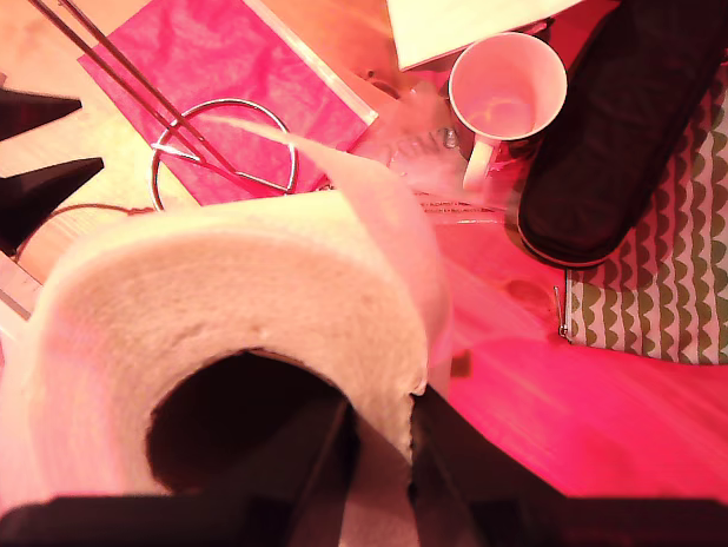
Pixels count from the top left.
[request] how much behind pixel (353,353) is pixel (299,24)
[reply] Approximately 15.5 inches.
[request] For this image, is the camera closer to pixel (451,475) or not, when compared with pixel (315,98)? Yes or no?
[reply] Yes.
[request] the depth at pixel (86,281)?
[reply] Approximately 4.2 inches.
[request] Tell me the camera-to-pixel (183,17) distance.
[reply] Approximately 20.5 inches.
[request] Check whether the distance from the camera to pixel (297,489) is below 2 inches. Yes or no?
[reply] No.
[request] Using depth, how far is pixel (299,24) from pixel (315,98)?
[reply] Approximately 3.1 inches.
